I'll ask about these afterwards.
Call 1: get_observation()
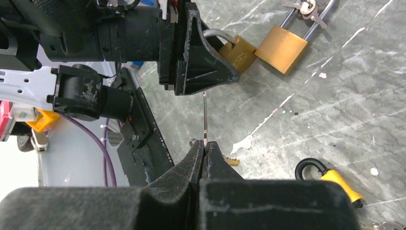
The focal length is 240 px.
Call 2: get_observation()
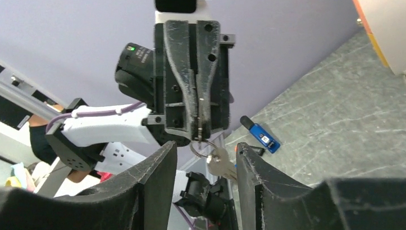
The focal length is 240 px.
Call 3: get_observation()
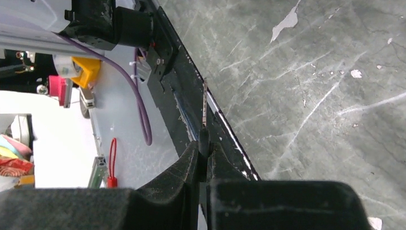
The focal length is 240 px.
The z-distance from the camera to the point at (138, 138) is 51.9 cm.
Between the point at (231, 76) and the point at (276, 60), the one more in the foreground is the point at (276, 60).
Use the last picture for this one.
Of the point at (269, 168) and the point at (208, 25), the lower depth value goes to the point at (269, 168).
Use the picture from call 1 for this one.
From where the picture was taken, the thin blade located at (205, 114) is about 37.3 cm away.
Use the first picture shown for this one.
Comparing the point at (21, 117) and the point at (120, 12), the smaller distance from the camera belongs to the point at (120, 12).
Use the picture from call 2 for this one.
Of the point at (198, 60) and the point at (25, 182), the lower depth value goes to the point at (198, 60).
